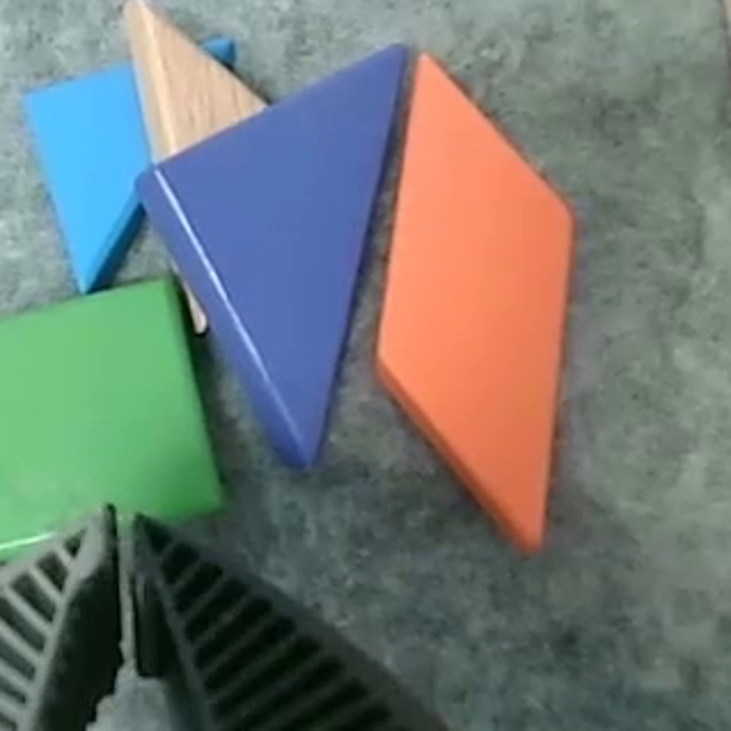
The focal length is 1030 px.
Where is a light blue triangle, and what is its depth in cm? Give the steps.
Pixel: (83, 159)
Edge pixels: (74, 80), (123, 249)
Size in pixels = sqrt((123 - 74)^2 + (249 - 80)^2) = 176 px
Real size ≈ 2.8 cm
Distance from the camera = focal length * real size / size in pixels = 1030 * 2.8 / 176 = 16.4 cm
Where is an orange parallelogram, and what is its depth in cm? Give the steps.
Pixel: (477, 292)
Edge pixels: (383, 293), (567, 311)
Size in pixels = sqrt((567 - 383)^2 + (311 - 293)^2) = 185 px
Real size ≈ 2.5 cm
Distance from the camera = focal length * real size / size in pixels = 1030 * 2.5 / 185 = 13.9 cm
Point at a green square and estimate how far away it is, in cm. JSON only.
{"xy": [83, 411], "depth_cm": 14.1}
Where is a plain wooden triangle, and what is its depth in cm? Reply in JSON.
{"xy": [182, 74], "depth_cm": 14.8}
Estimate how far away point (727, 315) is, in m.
0.150
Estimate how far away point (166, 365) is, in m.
0.141
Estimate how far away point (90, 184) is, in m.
0.156
